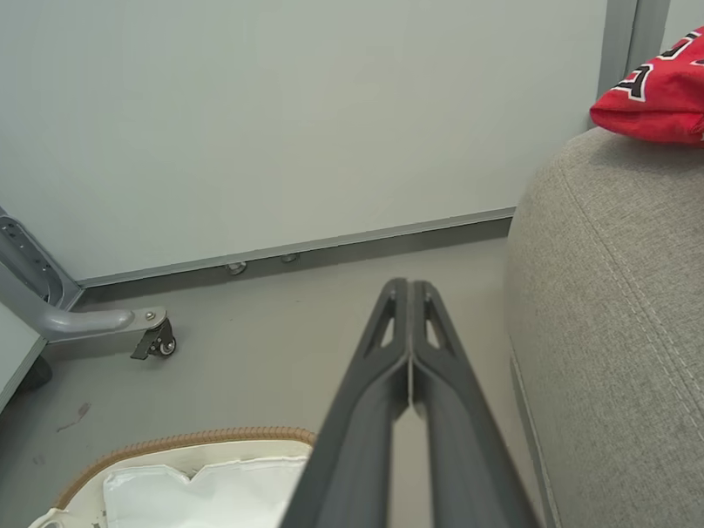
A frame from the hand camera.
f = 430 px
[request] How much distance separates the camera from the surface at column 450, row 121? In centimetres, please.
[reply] ~60.9 centimetres
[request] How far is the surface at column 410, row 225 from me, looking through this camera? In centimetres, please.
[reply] ~73.8 centimetres
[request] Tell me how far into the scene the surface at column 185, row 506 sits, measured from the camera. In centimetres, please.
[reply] ~46.9 centimetres
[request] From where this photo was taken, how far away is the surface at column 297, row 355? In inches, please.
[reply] ~27.0 inches
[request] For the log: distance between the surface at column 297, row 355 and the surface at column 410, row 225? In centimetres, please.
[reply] ~28.8 centimetres
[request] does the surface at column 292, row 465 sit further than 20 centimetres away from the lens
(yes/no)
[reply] yes
